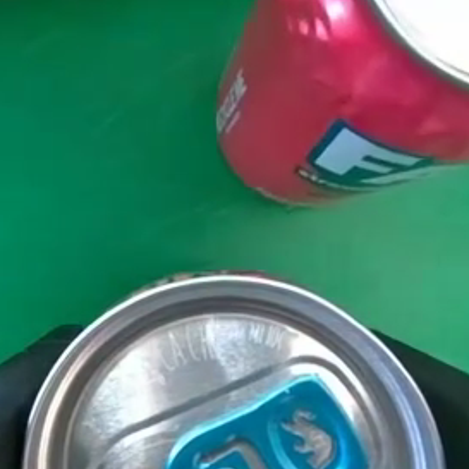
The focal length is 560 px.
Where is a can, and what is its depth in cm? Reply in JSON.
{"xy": [232, 438], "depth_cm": 6.6}
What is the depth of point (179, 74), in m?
0.20
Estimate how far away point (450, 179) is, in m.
0.21
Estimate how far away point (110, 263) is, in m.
0.20
